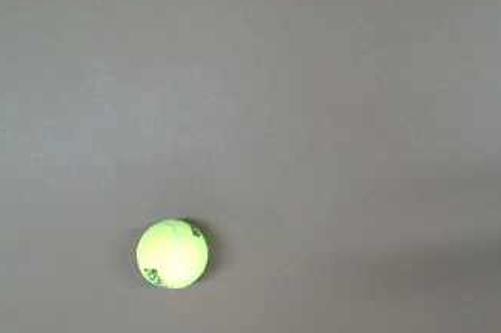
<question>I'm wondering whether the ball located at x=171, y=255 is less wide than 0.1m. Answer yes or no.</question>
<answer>Yes.</answer>
